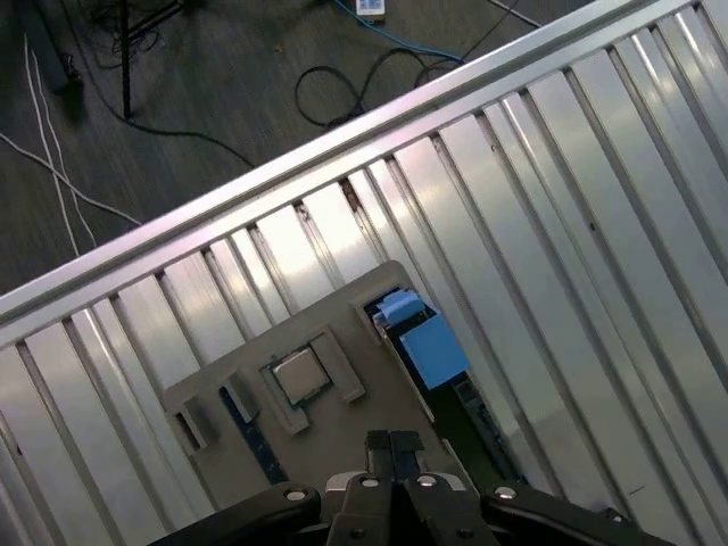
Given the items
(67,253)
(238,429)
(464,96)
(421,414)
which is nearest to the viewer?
(238,429)

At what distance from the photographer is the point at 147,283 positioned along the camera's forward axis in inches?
13.72

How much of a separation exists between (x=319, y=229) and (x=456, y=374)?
0.193m

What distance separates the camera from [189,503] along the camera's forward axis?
344 millimetres

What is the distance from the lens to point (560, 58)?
357mm

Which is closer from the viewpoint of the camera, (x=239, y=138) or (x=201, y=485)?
(x=201, y=485)

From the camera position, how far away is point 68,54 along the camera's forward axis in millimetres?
1189

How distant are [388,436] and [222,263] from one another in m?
0.237

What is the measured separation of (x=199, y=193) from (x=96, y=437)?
940 mm

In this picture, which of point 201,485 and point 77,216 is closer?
point 201,485

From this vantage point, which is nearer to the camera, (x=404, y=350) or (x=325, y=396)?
(x=404, y=350)

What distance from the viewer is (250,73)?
1.199 m

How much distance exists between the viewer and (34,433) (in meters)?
0.343

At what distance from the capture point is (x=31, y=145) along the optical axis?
1.189 metres

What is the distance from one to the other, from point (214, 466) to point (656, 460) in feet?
1.132

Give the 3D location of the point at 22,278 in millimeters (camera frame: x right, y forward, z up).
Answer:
(-898, 1183, 0)

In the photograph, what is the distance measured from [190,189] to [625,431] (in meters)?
1.124

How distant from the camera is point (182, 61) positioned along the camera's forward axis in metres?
1.196

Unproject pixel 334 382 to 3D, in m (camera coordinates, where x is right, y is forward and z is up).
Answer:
(-0.019, 0.331, -0.077)

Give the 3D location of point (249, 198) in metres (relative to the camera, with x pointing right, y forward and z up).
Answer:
(-0.089, 0.361, 0.064)

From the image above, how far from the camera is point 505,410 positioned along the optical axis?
350 millimetres

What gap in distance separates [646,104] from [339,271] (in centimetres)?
28.1

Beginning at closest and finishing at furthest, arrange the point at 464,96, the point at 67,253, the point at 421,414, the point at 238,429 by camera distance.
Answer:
1. the point at 238,429
2. the point at 421,414
3. the point at 464,96
4. the point at 67,253
